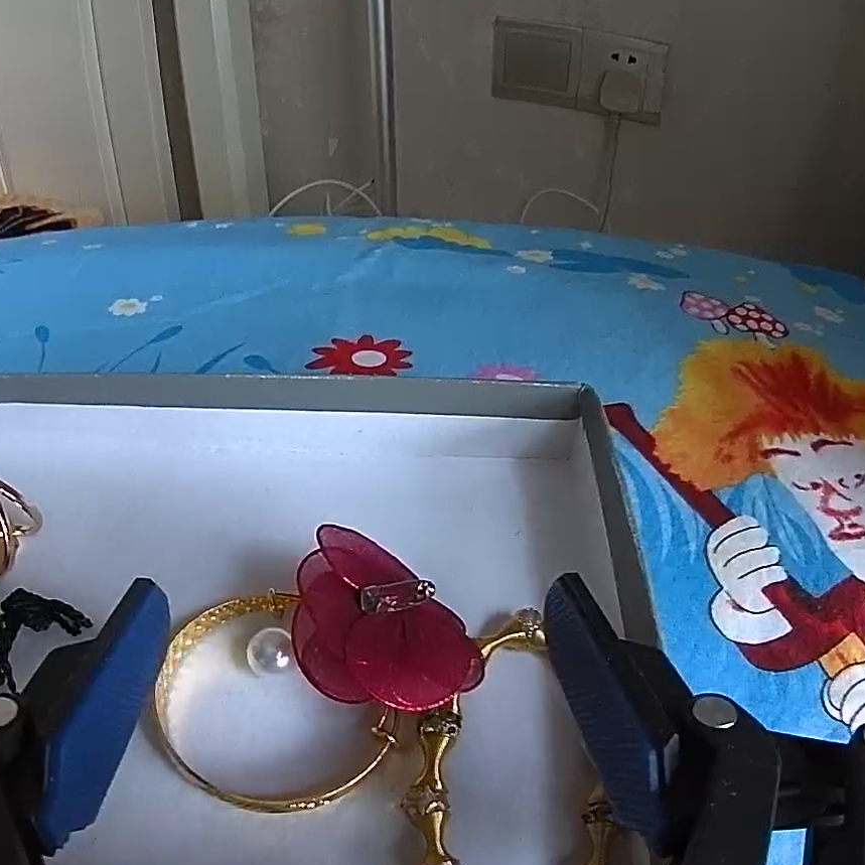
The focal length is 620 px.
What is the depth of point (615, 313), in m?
0.28
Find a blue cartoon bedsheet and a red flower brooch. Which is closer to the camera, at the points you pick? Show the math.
Blue cartoon bedsheet: at (800, 445), depth ≈ 20.6 cm
Red flower brooch: at (375, 636), depth ≈ 12.5 cm
Depths: 12.5 < 20.6
Closer to the camera: red flower brooch
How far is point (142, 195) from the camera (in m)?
0.74
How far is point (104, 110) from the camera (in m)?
0.67
